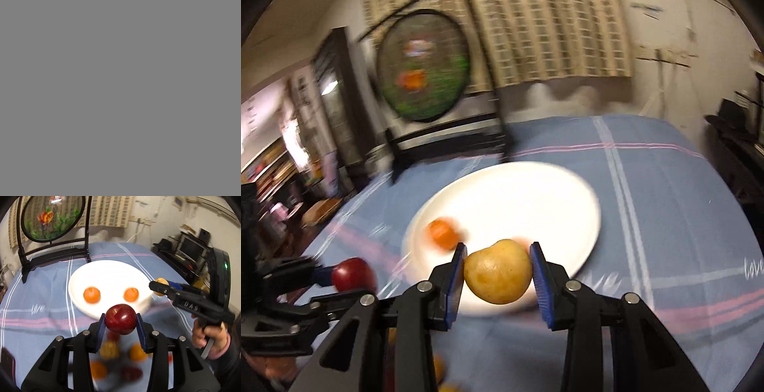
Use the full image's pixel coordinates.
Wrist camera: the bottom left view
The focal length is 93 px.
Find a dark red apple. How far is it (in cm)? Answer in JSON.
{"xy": [120, 318], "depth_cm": 10.2}
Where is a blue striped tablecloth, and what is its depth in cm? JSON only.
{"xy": [45, 292], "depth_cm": 23.0}
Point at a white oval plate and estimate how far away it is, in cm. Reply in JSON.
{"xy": [108, 274], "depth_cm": 33.3}
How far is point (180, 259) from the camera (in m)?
0.925
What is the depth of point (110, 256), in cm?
43.3
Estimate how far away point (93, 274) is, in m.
0.316
